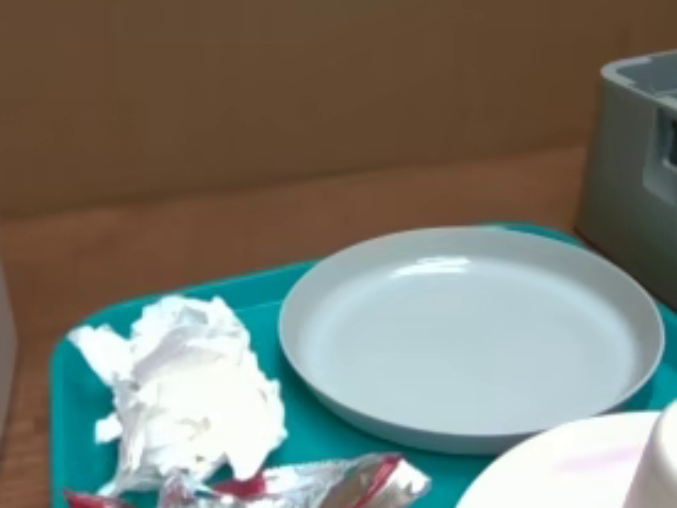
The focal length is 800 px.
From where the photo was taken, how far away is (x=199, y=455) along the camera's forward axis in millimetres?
315

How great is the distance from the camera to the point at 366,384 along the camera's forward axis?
1.275ft

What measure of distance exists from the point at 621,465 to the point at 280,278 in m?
0.22

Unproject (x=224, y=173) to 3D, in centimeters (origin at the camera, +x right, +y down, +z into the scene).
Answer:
(-8.9, -6.3, 61.9)

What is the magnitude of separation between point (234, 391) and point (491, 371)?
13.2cm

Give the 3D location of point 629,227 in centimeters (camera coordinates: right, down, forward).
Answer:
(17.4, -1.6, 48.6)

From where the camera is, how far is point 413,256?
1.568 ft

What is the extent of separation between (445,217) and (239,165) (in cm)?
16.8

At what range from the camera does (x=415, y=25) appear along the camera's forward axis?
59.4cm

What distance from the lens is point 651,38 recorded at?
0.63m

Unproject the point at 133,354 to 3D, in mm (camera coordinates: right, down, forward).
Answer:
(-88, 43, 336)

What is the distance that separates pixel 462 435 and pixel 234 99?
1.140ft

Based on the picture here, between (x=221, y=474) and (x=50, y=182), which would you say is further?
(x=50, y=182)

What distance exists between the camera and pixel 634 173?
0.47 m

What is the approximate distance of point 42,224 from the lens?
0.59m

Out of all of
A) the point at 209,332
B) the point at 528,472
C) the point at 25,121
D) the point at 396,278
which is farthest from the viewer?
the point at 25,121

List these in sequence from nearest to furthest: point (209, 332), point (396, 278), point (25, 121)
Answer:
1. point (209, 332)
2. point (396, 278)
3. point (25, 121)

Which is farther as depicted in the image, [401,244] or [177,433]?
[401,244]

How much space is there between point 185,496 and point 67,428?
0.09 m

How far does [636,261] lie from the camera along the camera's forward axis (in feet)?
1.57

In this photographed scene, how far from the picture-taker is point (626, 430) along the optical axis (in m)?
0.32

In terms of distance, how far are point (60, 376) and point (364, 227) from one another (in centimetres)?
23.5
